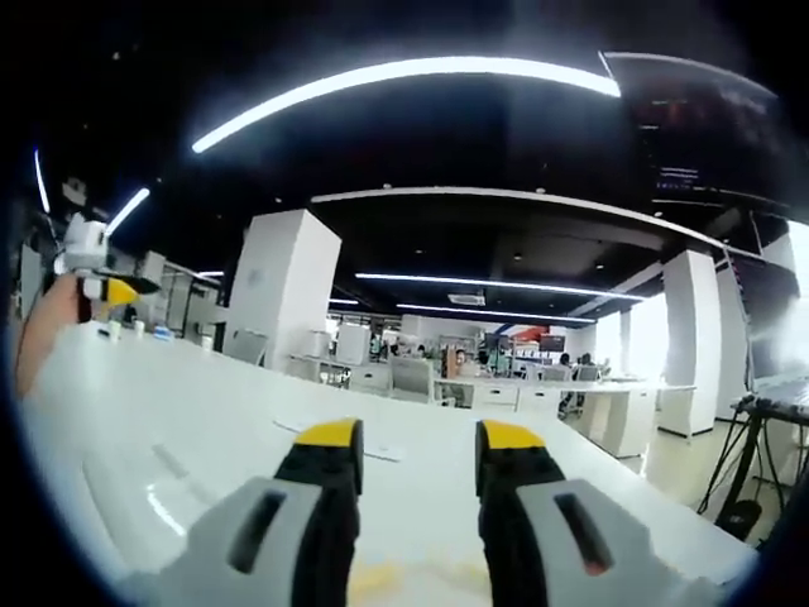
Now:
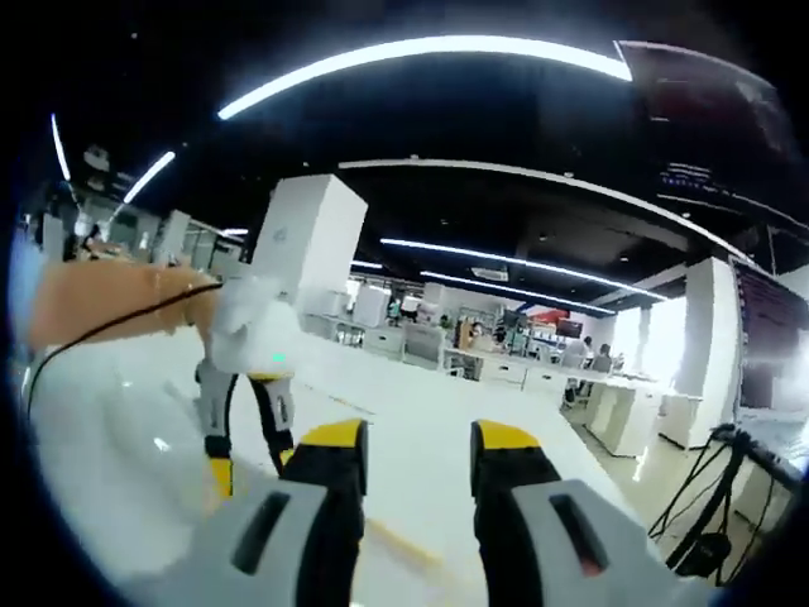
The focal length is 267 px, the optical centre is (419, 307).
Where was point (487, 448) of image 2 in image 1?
on the gripper
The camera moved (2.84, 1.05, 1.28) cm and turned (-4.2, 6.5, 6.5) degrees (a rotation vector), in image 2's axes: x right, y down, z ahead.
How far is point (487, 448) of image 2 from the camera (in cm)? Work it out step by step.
In image 1: it moves with the camera, so can't triangulate
Depth ~ 8.1 cm
